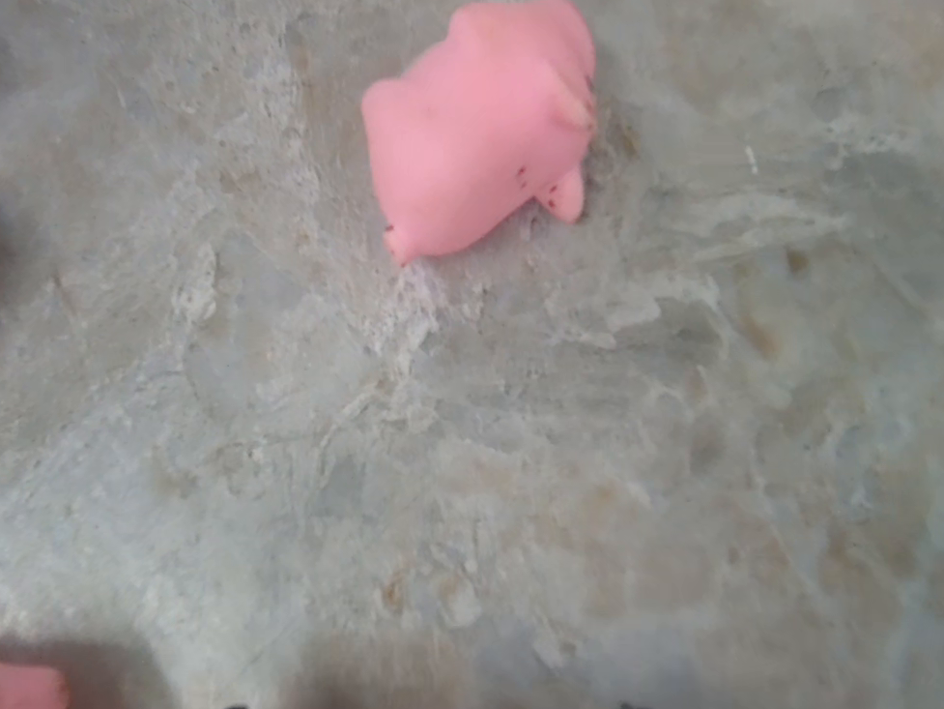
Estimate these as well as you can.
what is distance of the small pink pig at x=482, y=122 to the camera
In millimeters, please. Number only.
104
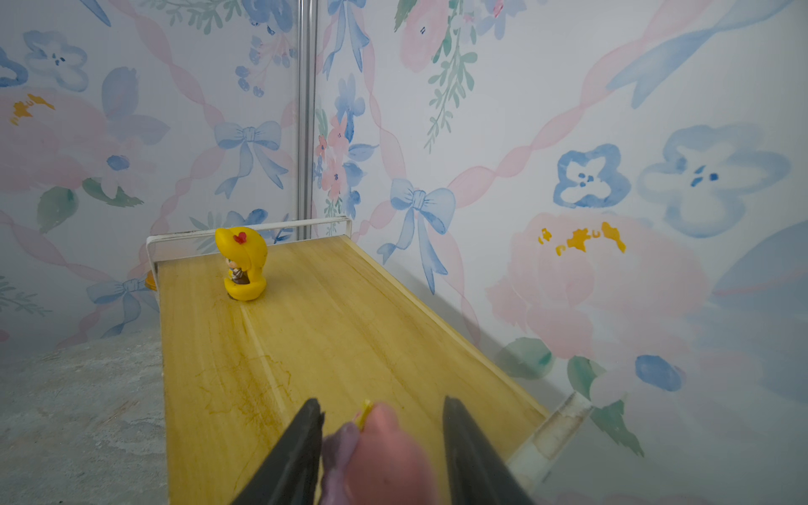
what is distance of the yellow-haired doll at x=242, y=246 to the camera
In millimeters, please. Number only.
212
